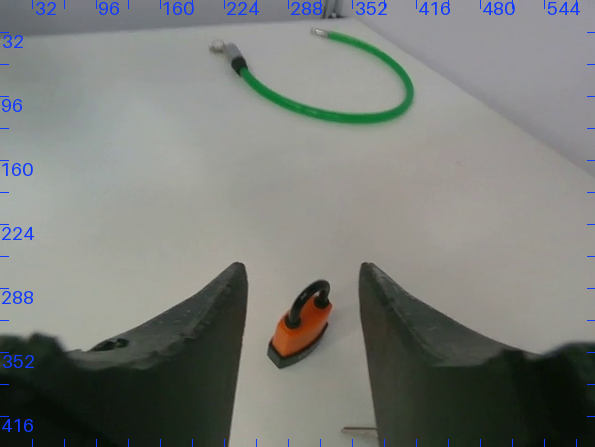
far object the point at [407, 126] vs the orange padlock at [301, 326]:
the point at [407, 126]
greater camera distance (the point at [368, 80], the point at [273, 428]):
the point at [368, 80]
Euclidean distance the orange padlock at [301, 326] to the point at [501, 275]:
22 centimeters
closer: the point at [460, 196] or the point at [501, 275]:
the point at [501, 275]
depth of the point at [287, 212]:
39 centimeters
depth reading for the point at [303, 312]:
26 centimeters
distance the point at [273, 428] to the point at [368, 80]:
53 centimeters
